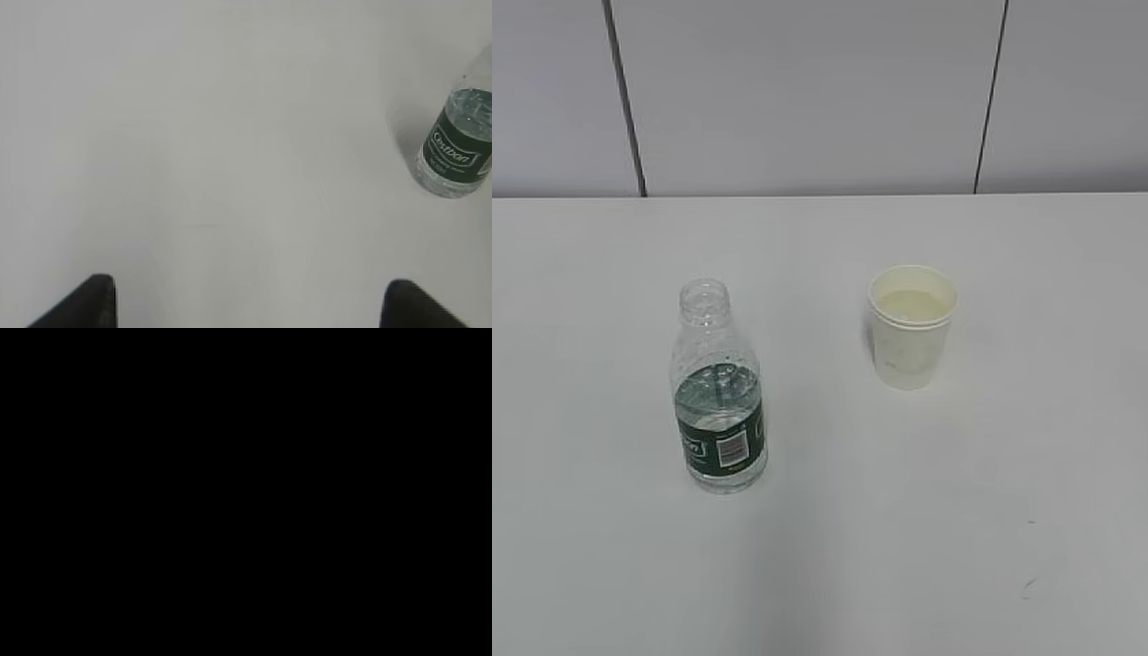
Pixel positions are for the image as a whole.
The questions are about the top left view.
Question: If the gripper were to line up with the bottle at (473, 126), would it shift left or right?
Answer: right

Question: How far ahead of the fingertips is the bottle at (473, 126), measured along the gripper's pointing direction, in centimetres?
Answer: 26.5

